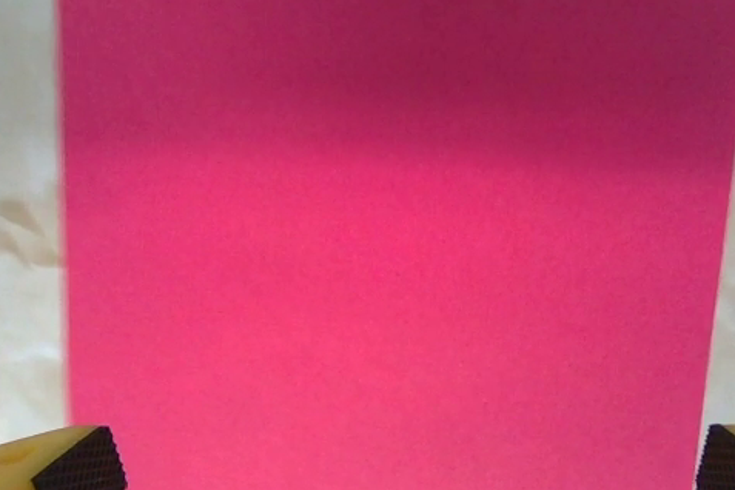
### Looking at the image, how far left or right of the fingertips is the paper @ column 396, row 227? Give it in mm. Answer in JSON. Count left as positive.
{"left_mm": 4}

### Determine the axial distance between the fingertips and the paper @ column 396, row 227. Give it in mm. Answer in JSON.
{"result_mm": 86}

